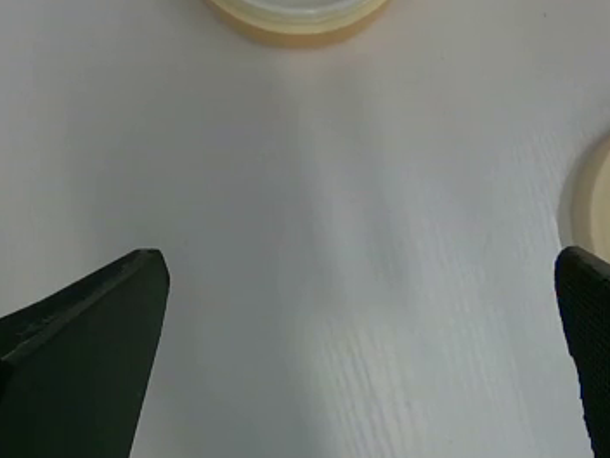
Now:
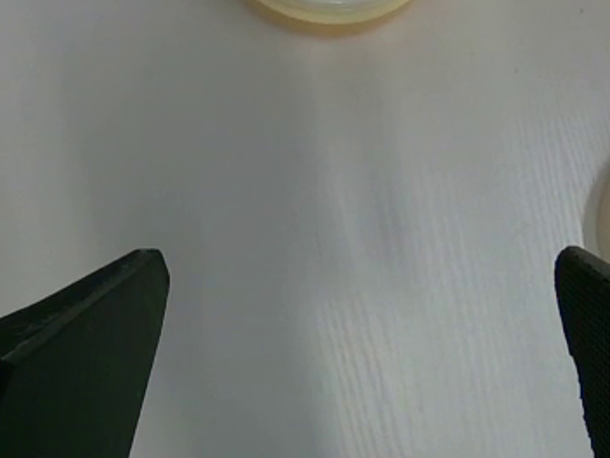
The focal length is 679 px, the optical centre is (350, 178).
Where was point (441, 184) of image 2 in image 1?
[417, 186]
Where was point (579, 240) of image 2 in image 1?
[557, 234]
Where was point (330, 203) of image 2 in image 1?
[311, 208]
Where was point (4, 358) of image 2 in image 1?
on the gripper
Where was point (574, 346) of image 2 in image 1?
on the gripper
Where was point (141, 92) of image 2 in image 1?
[125, 110]
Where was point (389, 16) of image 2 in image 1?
[359, 26]
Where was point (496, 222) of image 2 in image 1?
[473, 220]
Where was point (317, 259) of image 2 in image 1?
[301, 263]
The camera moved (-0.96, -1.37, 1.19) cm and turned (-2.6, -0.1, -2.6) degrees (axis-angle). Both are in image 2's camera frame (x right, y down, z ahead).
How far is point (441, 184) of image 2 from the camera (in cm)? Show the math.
Same point in image 1: (417, 186)
Lens distortion: small
Without the rotation = (417, 186) rotated by (2.6, 0.1, 2.6) degrees = (418, 158)
Parallax in y = 158 - 184 = -26 px
Pixels from centre = 158 - 178 = -20 px
Depth = (focal length · move down - pixels from centre · move ahead) / parallax = (679 · (-1.37) - (-20) · 1.19) / (-26) = (-930.23 - (-23.8)) / (-26) = -906.43 / (-26) = 34.9 cm
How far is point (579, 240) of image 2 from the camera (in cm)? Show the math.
Same point in image 1: (557, 234)
Lens distortion: small
Without the rotation = (557, 234) rotated by (2.6, 0.1, 2.6) degrees = (556, 212)
Parallax in y = 212 - 240 = -28 px
Pixels from centre = 212 - 178 = 34 px
Depth = (focal length · move down - pixels from centre · move ahead) / parallax = (679 · (-1.37) - 34 · 1.19) / (-28) = (-930.23 - 40.46) / (-28) = -970.69 / (-28) = 34.7 cm
